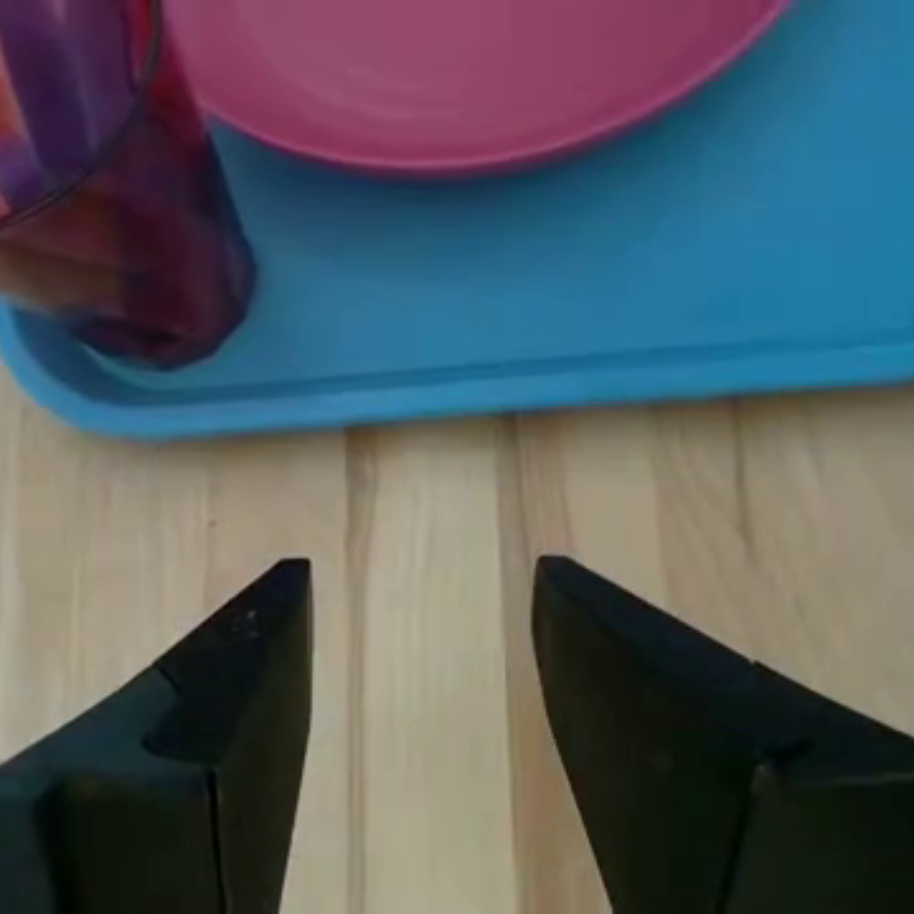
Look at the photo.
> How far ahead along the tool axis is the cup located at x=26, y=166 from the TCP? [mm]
Close to 170mm.
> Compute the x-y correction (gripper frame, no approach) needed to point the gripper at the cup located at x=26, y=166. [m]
You'd move 0.110m left and 0.056m up.
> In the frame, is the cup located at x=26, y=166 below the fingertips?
No.
